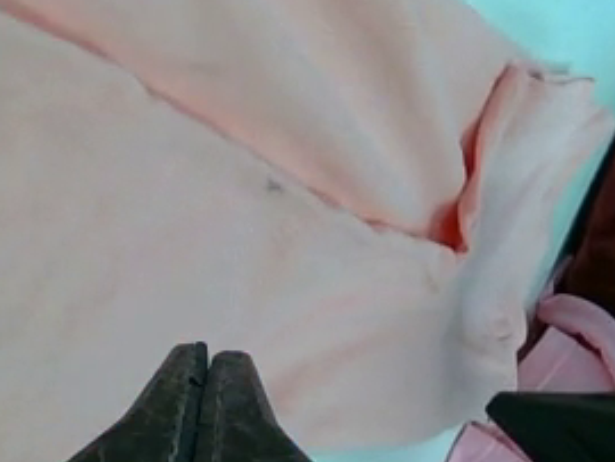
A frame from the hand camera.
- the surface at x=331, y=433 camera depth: 37.7 cm
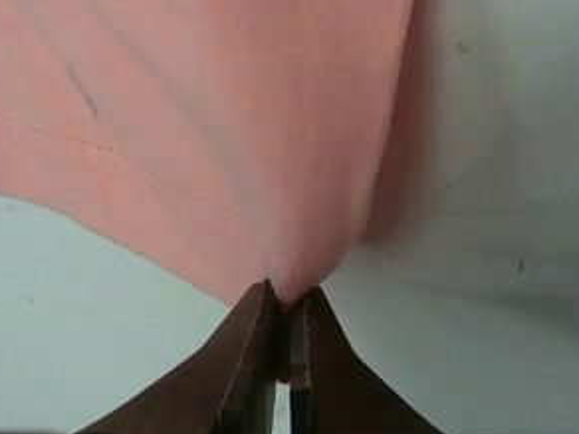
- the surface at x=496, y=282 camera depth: 15.1 cm
